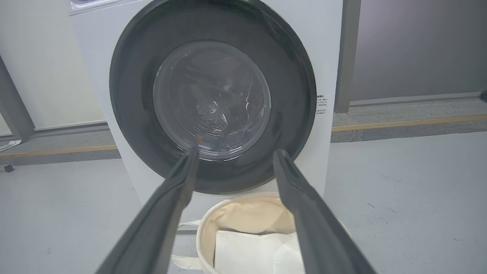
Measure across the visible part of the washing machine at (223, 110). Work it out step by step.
True span ≈ 60.2 cm
Edge pixels: (102, 110), (332, 110)
Span in pixels = 332 − 102 = 230 px
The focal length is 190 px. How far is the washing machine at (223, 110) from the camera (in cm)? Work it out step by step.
Distance from the camera = focal length × true span / span in pixels = 190 × 60.2 / 230 = 49.7 cm
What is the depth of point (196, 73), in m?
0.462
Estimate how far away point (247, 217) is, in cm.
56.2
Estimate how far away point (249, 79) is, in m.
0.443
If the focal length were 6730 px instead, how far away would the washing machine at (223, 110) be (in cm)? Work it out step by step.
Distance from the camera = focal length × true span / span in pixels = 6730 × 60.2 / 230 = 1761.5 cm
